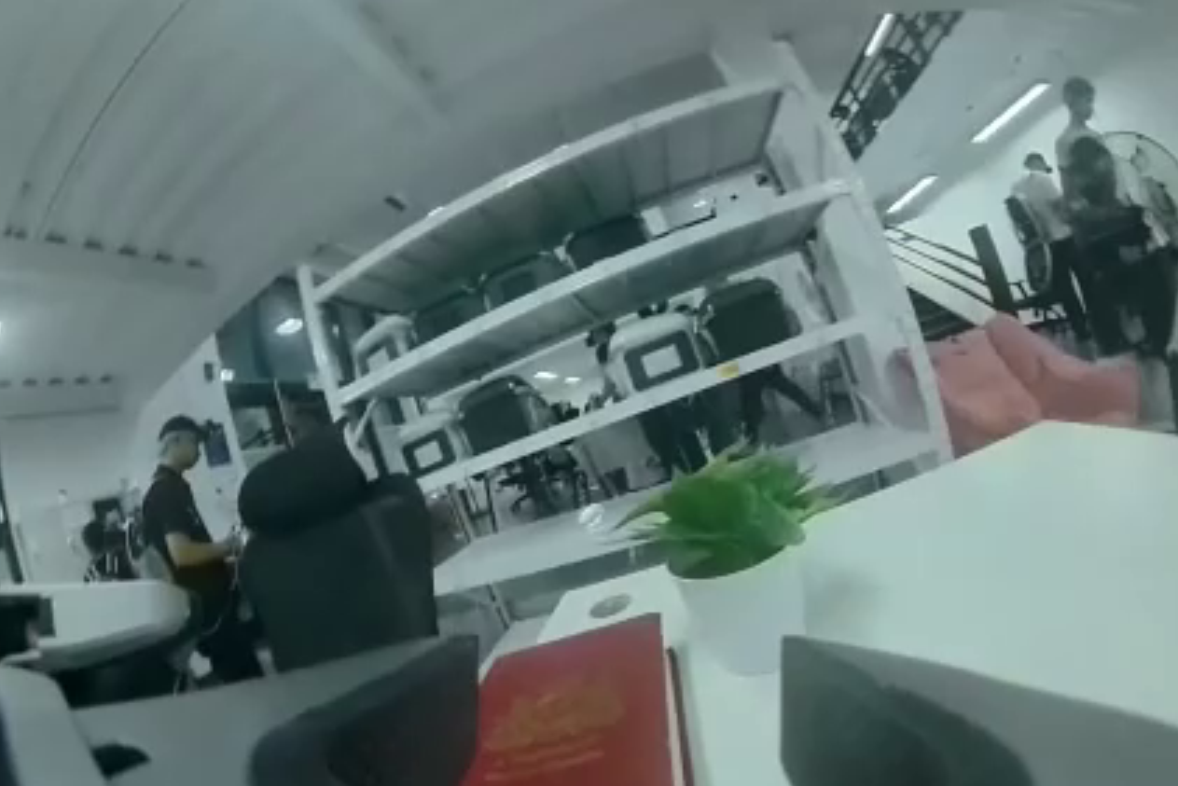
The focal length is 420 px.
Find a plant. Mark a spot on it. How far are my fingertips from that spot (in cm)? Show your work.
Where the fingertips would meet: at (598, 636), depth ≈ 10.7 cm
Plant: at (734, 513), depth ≈ 27.9 cm
Ahead = object depth - fingertip depth = 27.9 - 10.7 = 17.2 cm
Right of the fingertips ≈ 8.2 cm
Down from the fingertips ≈ -0.2 cm
Distance = √(ahead² + right² + down²) = √(17.2² + 8.2² + (-0.2)²) = 19.1 cm
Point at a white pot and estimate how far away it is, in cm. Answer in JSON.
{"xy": [742, 616], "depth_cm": 27.7}
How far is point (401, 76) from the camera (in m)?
1.323
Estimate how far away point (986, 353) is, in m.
1.401
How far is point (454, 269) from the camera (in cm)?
168.0
